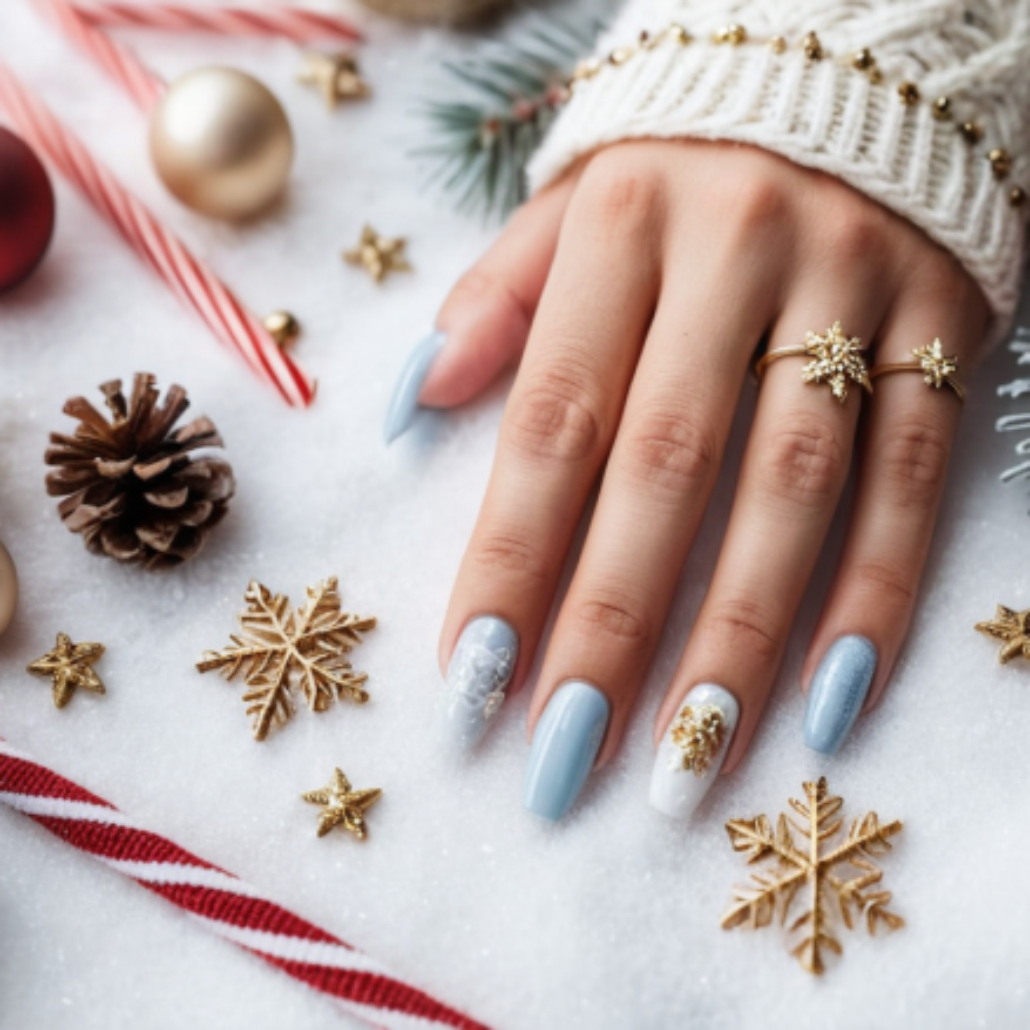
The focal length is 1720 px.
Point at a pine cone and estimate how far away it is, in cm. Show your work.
Pixel: (139, 477)
Opposite edges: (73, 397), (198, 550)
Apparent size = sqrt((198 - 73)^2 + (550 - 397)^2) = 198 px
Real size ≈ 3.5 cm
Depth = focal length * real size / apparent size = 1720 * 3.5 / 198 = 30.4 cm
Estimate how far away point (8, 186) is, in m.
0.324
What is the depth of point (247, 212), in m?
0.356
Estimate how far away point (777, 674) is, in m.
0.306
